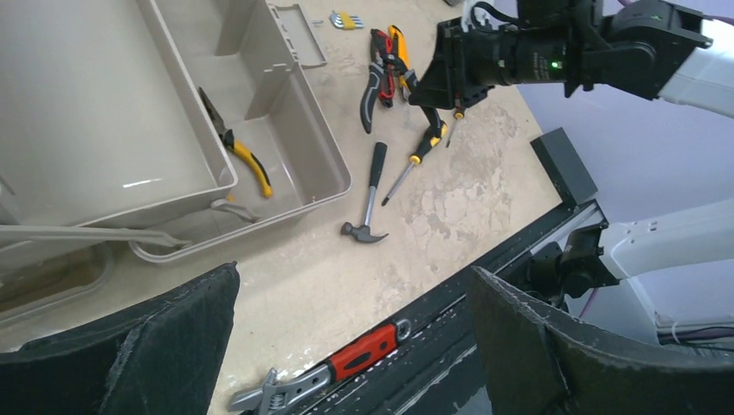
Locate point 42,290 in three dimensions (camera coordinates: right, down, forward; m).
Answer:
(-0.301, 0.073, 0.335)

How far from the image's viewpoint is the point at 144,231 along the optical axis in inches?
10.81

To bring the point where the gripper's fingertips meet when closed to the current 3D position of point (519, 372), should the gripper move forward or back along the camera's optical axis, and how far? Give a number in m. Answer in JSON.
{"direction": "back", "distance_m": 0.054}

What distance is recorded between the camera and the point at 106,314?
1.153 feet

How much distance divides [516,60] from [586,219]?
52.0 cm

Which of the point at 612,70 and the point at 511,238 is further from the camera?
the point at 511,238

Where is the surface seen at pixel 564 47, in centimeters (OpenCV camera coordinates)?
(18.2, -15.5, 35.0)

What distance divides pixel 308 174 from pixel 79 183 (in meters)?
0.23

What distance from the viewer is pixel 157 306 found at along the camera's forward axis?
9.6 centimetres

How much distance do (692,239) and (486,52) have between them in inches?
12.75

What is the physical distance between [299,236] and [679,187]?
0.70 metres

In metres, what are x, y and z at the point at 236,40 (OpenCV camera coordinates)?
(-0.178, -0.223, 0.482)

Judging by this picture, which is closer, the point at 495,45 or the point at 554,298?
the point at 495,45

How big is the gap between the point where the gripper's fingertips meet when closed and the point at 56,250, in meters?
0.21

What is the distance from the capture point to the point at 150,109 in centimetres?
30.6

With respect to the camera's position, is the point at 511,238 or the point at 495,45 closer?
the point at 495,45

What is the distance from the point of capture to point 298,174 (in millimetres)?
476

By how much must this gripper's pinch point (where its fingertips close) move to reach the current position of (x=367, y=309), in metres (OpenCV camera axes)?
(0.001, 0.103, 0.332)

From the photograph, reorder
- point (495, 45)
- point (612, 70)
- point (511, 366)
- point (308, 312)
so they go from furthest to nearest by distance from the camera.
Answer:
point (308, 312), point (495, 45), point (612, 70), point (511, 366)

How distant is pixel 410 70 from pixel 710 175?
0.56 m

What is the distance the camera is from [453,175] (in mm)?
635

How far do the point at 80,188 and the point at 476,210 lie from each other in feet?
1.76

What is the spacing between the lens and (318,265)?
469mm

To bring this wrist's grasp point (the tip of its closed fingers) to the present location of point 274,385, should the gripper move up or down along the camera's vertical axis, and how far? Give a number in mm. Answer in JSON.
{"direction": "down", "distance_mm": 159}

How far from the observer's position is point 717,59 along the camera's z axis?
29.8 cm

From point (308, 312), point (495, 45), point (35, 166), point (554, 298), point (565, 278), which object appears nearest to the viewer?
point (35, 166)

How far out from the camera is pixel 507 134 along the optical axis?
0.75 metres
